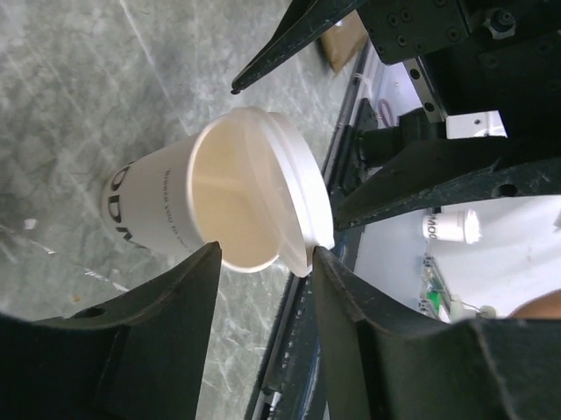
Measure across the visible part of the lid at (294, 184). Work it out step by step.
Real size ≈ 3.5 cm
Endpoints: (251, 199), (321, 175)
Size in the image = √((321 - 251)² + (199 - 175)²) = 74 px
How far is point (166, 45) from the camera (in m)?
0.282
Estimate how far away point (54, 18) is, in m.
0.215
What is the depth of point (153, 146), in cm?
26.8
